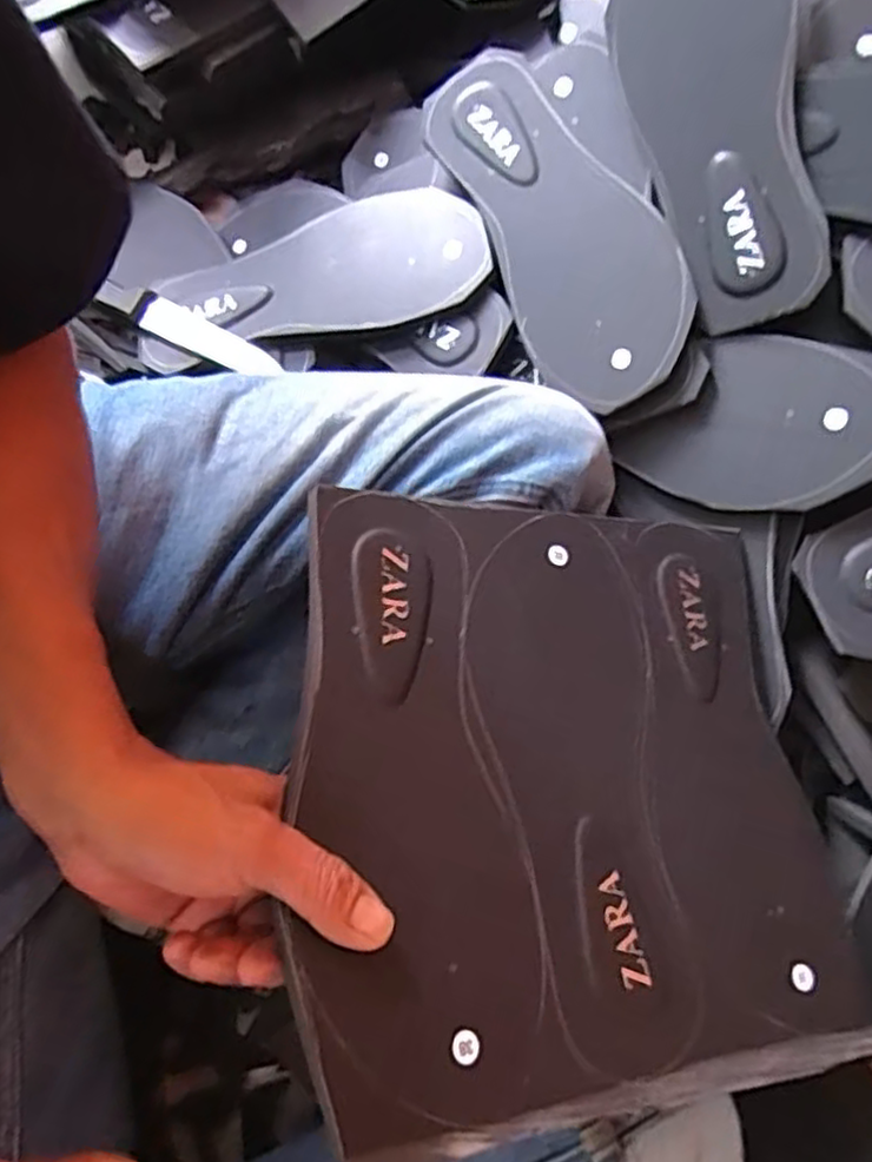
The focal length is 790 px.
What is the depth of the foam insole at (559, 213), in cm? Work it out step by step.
Endpoints: (483, 55), (645, 394)
Real size ≈ 23.5 cm
Apparent size = √((645 - 483)² + (394 - 55)²) = 376 px
Distance from the camera = focal length × real size / apparent size = 790 × 23.5 / 376 = 49.4 cm
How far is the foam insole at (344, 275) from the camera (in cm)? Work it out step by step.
Endpoints: (157, 293), (473, 208)
Real size ≈ 22.5 cm
Apparent size = √((473 - 157)² + (293 - 208)²) = 327 px
Distance from the camera = focal length × real size / apparent size = 790 × 22.5 / 327 = 54.4 cm
